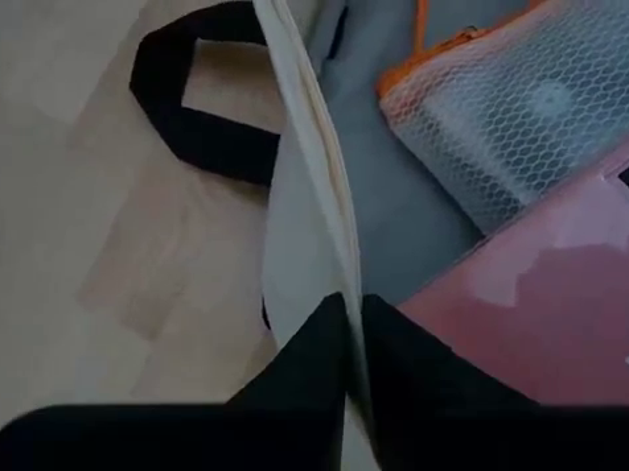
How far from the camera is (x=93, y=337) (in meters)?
0.196

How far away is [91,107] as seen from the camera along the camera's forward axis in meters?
0.215

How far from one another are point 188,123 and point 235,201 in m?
0.046

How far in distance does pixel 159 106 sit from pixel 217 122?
0.102 feet

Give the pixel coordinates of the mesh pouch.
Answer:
(559, 96)

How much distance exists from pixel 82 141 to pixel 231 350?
0.127 meters

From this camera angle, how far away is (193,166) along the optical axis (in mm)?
210

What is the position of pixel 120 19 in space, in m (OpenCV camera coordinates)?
(-0.102, -0.114, 0.224)

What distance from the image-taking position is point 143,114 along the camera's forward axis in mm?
215

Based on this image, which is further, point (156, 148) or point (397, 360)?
point (156, 148)

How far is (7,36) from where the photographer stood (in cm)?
22.2

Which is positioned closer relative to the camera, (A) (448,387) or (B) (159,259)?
(A) (448,387)

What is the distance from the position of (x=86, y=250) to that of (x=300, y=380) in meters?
0.177

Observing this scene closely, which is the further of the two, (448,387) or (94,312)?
(94,312)

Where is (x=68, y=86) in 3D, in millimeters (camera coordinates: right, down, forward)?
(-126, -76, 217)

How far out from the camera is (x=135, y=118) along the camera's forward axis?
0.704 feet

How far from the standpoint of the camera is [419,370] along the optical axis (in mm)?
66

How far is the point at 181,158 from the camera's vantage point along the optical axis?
210mm
